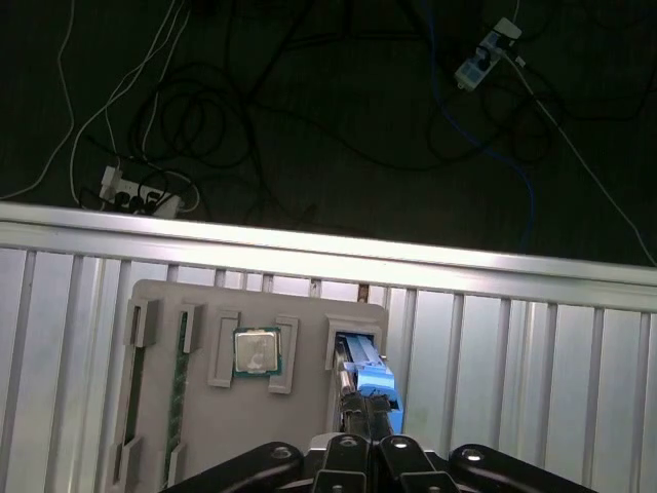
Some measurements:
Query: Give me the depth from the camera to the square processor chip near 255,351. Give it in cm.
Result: 31.3 cm
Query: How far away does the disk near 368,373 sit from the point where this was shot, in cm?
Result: 18.4 cm
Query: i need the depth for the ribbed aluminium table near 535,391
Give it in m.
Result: 0.334 m
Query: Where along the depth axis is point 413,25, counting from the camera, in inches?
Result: 45.6 in
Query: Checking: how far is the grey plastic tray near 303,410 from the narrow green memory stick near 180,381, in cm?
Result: 9.8 cm
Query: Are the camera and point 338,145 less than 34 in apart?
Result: no
